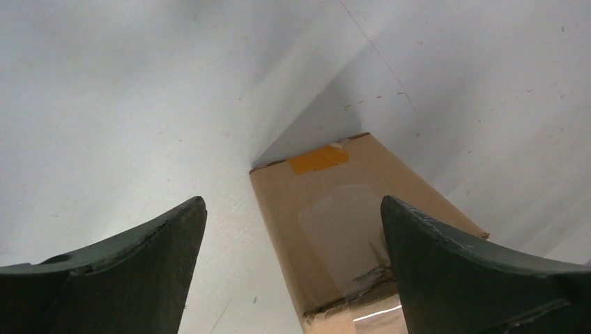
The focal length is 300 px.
In the left-right direction, how far is the box at pixel x=348, y=223 from the fingers?
a. right by 30 millimetres
b. left by 30 millimetres
a
